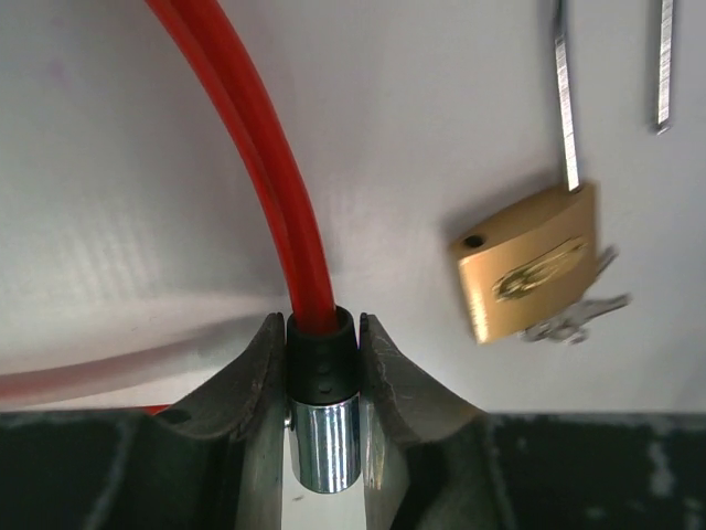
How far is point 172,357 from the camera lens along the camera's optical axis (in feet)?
0.51

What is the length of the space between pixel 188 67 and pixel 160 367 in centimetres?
9.7

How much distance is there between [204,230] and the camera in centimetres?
13.8

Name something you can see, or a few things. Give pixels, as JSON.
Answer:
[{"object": "red cable lock", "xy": [271, 166]}]

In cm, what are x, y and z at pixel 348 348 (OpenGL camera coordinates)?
(-0.2, -2.3, -13.4)

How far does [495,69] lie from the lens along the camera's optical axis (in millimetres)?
144

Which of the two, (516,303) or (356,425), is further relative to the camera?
(516,303)

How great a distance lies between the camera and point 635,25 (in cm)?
15.3

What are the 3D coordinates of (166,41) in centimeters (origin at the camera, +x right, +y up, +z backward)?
(-4.5, 5.4, -11.1)

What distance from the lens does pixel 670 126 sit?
0.586 ft

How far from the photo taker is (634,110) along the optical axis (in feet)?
0.56

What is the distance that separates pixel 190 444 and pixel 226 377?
0.167 ft

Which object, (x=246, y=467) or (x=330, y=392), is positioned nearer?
(x=246, y=467)

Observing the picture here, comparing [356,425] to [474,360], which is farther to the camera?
[474,360]

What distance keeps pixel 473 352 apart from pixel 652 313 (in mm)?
100

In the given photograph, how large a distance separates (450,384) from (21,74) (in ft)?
0.62

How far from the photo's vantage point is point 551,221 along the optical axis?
6.37 inches

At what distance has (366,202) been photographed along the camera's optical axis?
15.2cm
